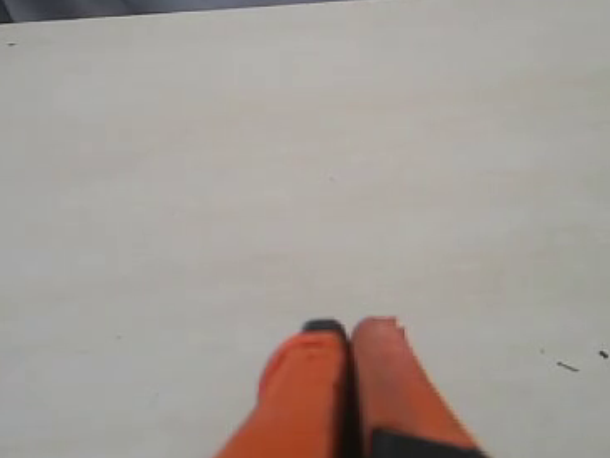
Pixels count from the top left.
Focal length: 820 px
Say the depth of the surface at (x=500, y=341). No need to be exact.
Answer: 361 mm
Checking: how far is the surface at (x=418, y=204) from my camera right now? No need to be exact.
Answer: 443 mm
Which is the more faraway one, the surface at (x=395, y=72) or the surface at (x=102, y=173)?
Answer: the surface at (x=395, y=72)
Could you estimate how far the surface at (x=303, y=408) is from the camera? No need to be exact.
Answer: 91 mm
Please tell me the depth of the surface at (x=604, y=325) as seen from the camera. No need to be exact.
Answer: 365 mm
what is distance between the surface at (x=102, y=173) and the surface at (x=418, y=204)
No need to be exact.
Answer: 186 mm
